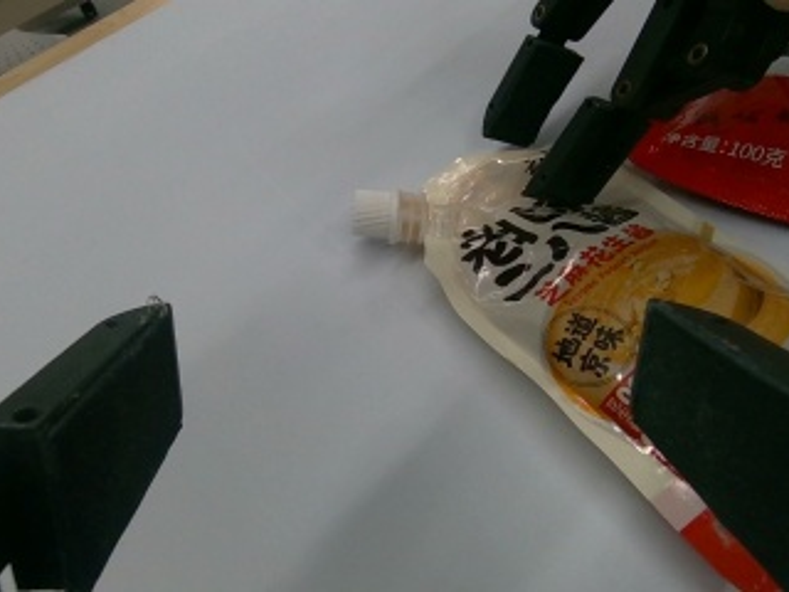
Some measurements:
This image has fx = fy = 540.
For the white cap at (388, 210), the width is 2.6 cm.
The range from the camera to the white cap at (388, 210) is 19.3 cm.
